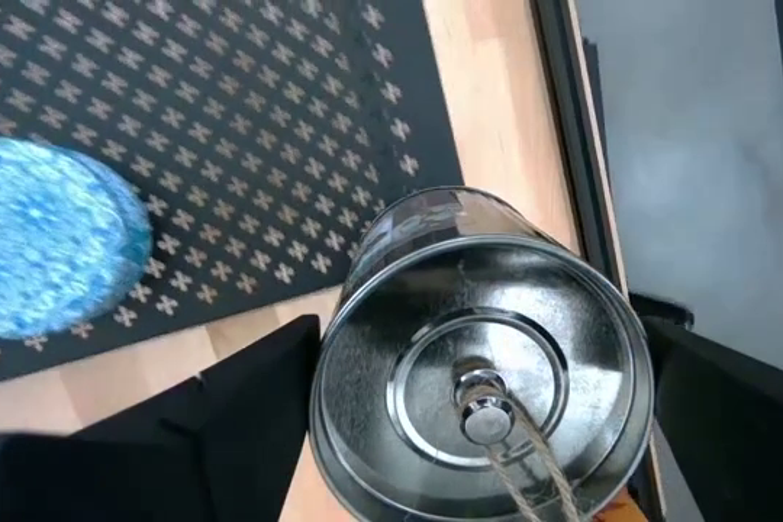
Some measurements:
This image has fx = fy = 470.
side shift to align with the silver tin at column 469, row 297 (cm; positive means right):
-0.5
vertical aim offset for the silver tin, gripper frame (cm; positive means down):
-1.6
